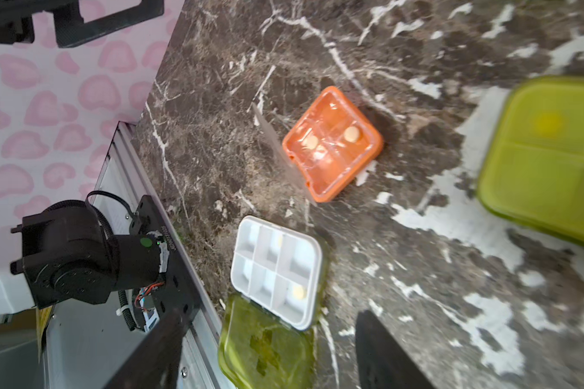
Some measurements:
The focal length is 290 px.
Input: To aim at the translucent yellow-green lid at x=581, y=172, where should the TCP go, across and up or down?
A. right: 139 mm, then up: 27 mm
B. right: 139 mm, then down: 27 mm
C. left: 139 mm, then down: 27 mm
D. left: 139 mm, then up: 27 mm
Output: A.
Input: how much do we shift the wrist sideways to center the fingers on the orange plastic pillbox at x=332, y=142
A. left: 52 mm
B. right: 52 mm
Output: B.
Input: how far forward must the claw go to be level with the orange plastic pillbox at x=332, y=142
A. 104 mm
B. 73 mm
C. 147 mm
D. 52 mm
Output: C.
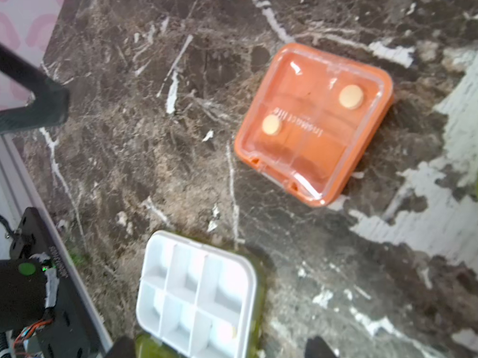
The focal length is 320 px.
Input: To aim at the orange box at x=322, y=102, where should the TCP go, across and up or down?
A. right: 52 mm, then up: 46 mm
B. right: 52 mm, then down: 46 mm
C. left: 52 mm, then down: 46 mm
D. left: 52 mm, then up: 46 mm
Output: A.
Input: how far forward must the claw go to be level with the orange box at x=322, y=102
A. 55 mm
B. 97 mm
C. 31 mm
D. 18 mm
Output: B.
